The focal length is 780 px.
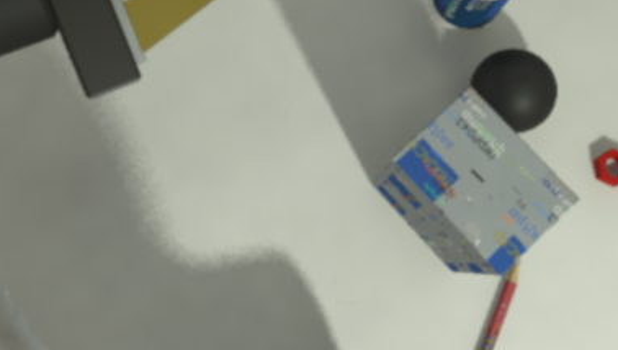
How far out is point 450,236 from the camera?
513 mm

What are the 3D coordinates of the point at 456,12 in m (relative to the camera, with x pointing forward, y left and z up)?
(0.605, -0.117, 0.128)

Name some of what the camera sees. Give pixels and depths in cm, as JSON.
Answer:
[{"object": "ball", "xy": [517, 87], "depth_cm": 57.8}, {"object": "pencil", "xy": [492, 331], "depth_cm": 61.6}, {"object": "box", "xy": [473, 188], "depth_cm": 47.5}]

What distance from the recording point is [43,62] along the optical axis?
2.119 feet

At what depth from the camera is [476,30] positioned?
64.3 cm

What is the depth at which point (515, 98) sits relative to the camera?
579 mm

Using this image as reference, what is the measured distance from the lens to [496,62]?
590 millimetres

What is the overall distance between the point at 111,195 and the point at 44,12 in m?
0.286

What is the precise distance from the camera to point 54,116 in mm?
641

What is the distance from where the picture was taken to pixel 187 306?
0.626 meters

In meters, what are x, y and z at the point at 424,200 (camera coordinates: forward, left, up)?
(0.494, -0.072, -0.015)

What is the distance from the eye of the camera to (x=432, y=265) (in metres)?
0.630
